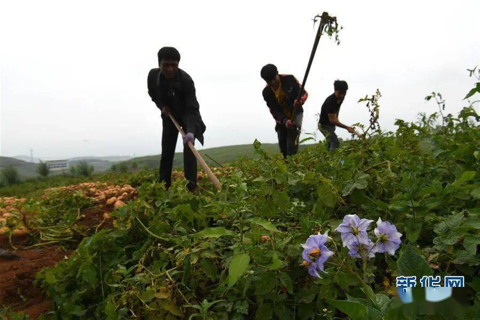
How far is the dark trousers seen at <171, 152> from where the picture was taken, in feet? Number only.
15
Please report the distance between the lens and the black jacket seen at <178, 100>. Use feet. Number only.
15
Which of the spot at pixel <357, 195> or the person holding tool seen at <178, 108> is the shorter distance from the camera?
spot at pixel <357, 195>
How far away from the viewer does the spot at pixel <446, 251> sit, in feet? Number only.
7
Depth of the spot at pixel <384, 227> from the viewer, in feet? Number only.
6
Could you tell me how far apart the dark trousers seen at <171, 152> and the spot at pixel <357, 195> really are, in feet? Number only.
9
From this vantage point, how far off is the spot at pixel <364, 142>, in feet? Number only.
9
